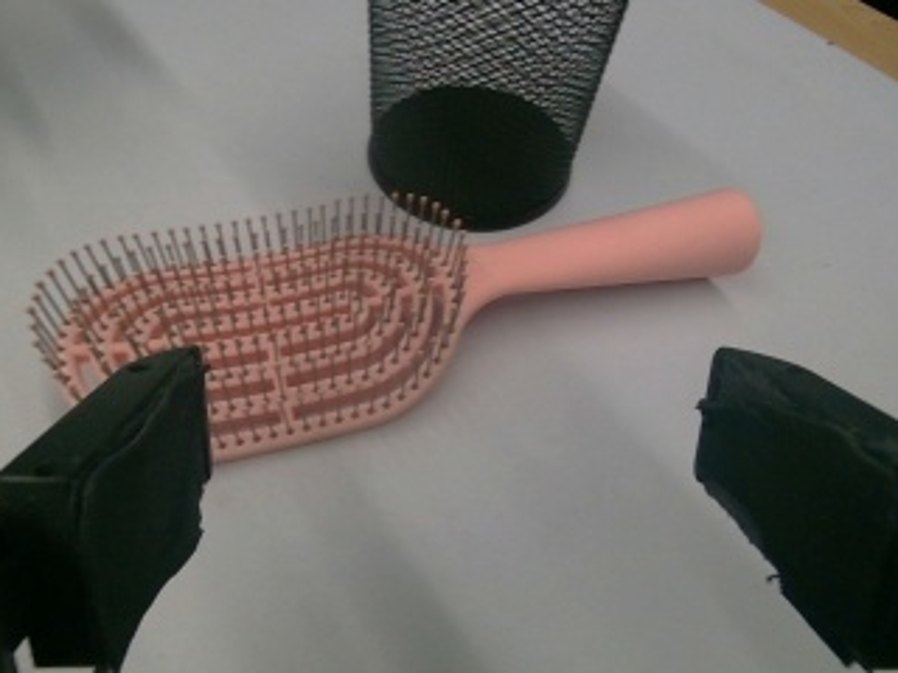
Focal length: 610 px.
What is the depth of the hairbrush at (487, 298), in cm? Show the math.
Real size ≈ 22.5 cm
Endpoints: (52, 367), (753, 256)
Size in pixels = √((753 - 52)² + (367 - 256)²) = 710 px
Distance = focal length · real size / size in pixels = 610 · 22.5 / 710 = 19.3 cm
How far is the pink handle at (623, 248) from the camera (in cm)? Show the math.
Real size ≈ 9.8 cm
Endpoints: (469, 274), (760, 226)
Size in pixels = √((760 - 469)² + (274 - 226)²) = 295 px
Distance = focal length · real size / size in pixels = 610 · 9.8 / 295 = 20.3 cm
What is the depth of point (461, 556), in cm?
16.2
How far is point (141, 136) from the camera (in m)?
0.248
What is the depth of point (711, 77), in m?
0.288
